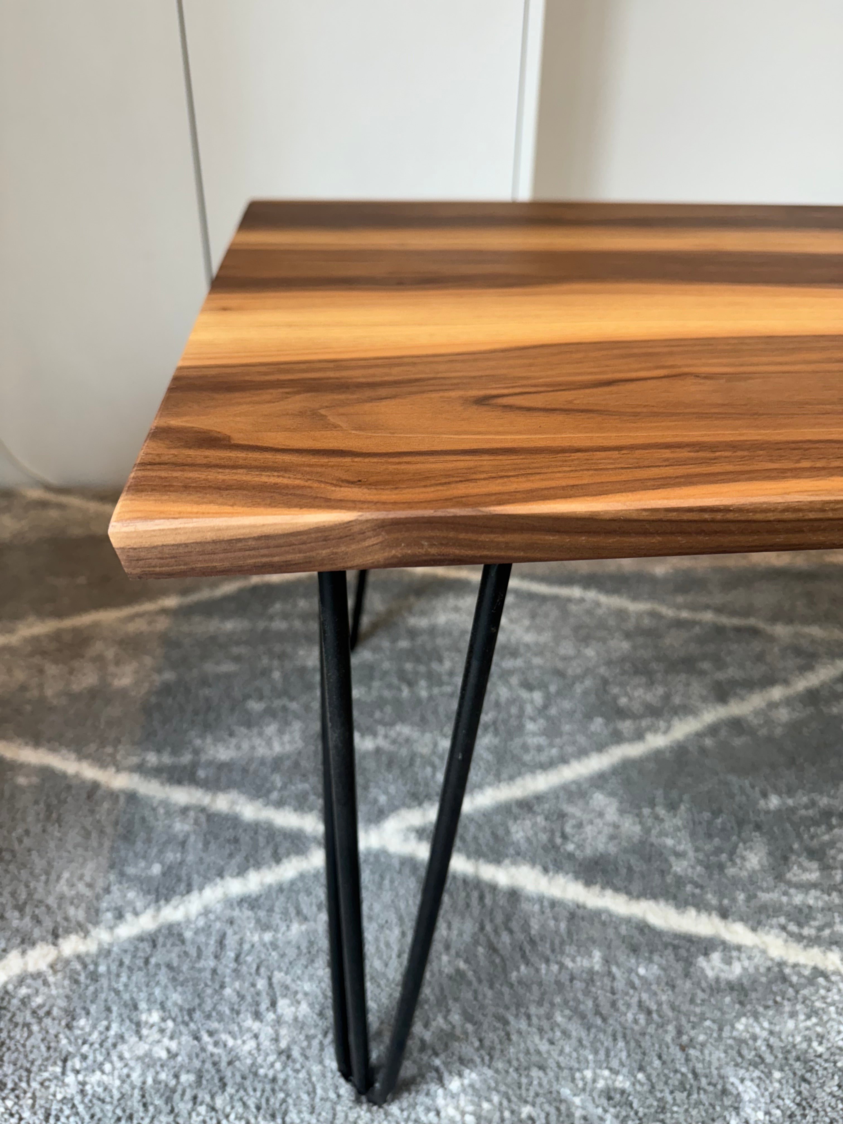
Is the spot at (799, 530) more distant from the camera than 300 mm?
Yep

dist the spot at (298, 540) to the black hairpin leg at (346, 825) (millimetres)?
I get 239 mm.

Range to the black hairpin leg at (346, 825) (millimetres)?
Its depth is about 772 mm.

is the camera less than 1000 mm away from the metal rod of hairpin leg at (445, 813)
Yep

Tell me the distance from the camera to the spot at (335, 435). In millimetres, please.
699 mm from the camera.

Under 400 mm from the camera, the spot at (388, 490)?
Nope

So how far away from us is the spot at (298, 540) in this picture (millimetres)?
About 624 mm from the camera.

